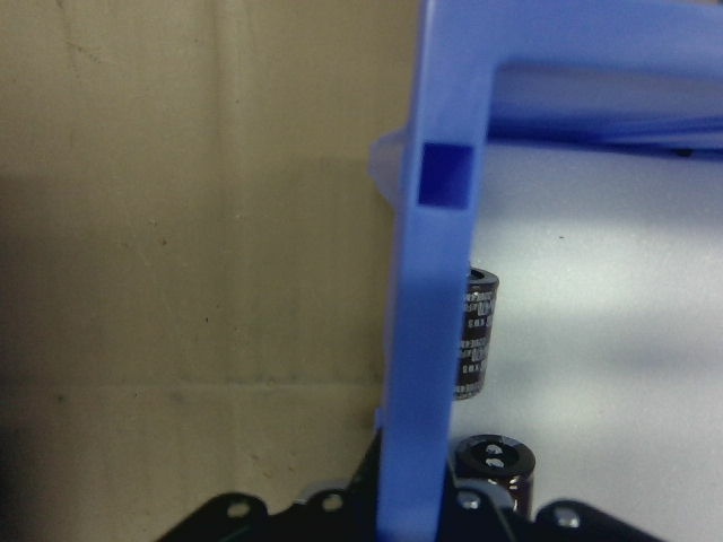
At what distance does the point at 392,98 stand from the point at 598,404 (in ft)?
0.615

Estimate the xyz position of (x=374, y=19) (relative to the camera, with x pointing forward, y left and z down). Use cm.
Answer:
(23.7, -0.4, -11.4)

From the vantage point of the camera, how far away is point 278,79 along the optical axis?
24.0 cm

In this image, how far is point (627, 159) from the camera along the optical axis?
24.1 cm

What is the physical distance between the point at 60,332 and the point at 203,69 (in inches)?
5.82

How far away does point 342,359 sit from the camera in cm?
27.5

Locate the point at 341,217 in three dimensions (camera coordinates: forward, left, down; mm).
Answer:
(257, 12, -26)

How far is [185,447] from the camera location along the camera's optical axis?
28.1 cm

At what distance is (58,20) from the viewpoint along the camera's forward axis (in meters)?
0.228

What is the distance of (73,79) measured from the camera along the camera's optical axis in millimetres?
234

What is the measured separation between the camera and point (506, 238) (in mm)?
249

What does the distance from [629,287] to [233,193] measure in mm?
199

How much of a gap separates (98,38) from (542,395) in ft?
0.887

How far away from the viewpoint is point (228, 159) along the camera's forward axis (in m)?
0.247

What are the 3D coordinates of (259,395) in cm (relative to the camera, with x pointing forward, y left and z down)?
(27.6, 5.6, 6.7)

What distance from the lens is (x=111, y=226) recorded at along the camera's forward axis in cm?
25.0

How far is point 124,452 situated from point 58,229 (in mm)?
122

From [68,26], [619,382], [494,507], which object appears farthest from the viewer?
[619,382]

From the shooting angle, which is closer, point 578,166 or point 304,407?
point 578,166

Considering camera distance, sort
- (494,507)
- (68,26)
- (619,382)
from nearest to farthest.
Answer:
(494,507) < (68,26) < (619,382)

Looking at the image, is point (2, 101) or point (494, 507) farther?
point (2, 101)

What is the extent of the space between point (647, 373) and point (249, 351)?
0.675 ft
